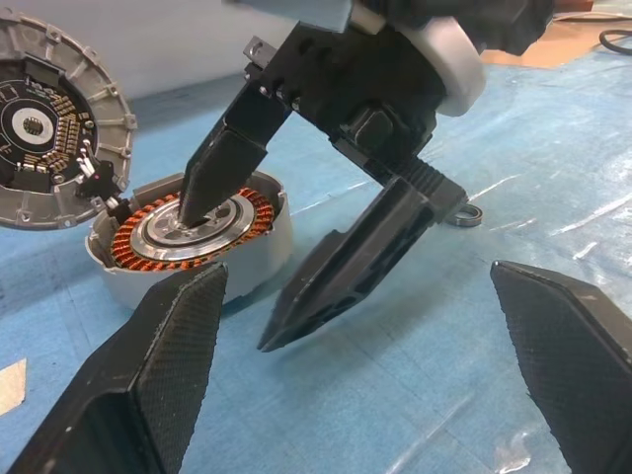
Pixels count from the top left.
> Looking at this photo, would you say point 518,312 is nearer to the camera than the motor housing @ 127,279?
yes
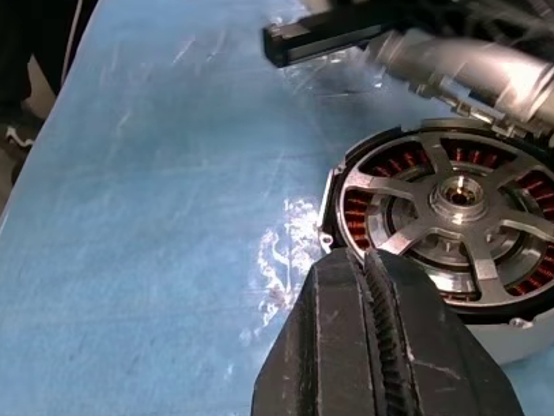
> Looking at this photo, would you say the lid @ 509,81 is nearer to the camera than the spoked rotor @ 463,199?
yes
